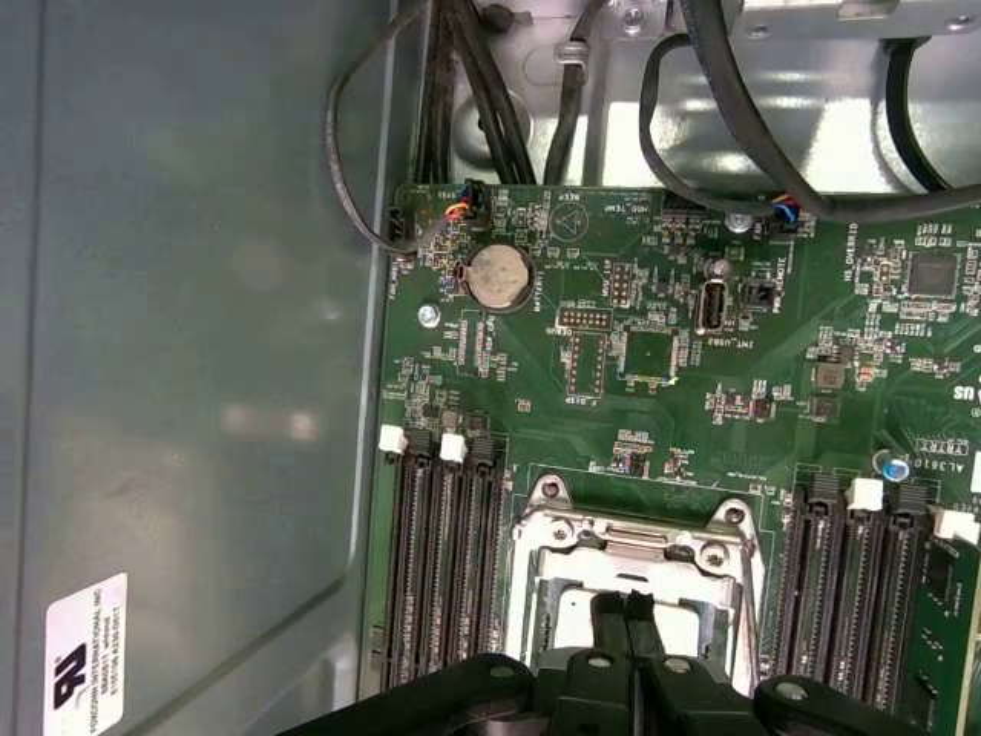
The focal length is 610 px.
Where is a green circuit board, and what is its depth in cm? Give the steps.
Location: (836, 356)
Edge pixels: (677, 520), (691, 209)
Span in pixels = √((691 - 677)² + (520 - 209)²) = 311 px
True span ≈ 9.4 cm
Depth = focal length · true span / span in pixels = 610 · 9.4 / 311 = 18.4 cm
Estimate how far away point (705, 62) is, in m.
0.118
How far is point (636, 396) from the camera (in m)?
0.188
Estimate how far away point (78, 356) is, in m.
0.101
